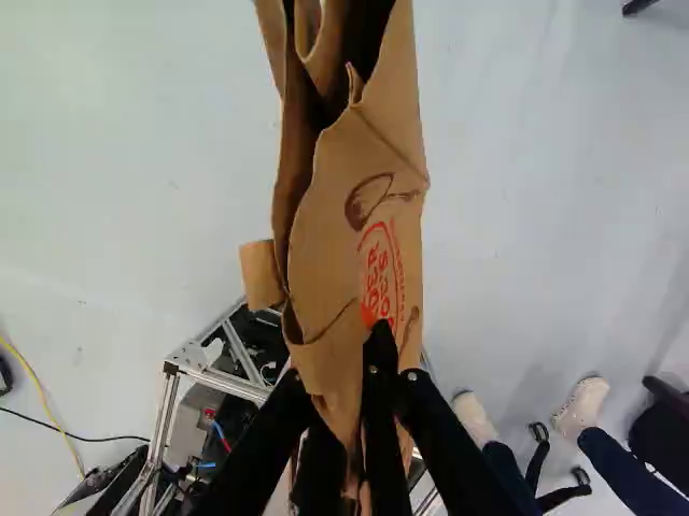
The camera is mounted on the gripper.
Given pixel [568, 131] and pixel [623, 375], the farther one from the lens is pixel [623, 375].
As the crow flies, pixel [623, 375] to pixel [548, 126] is 1.04 metres.
The range from the camera to pixel [220, 152] is 0.84 metres.
Along the optical axis, pixel [595, 370] is offset behind pixel [548, 126] by 0.23 metres.
In the real scene, pixel [462, 375] and pixel [595, 370] are separated by 0.53 metres, point to point.
The straight-line distance between pixel [487, 244] and pixel [220, 152] is 0.96 metres.
Depth-wise, of pixel [462, 375] and pixel [487, 244], the nearer is pixel [487, 244].
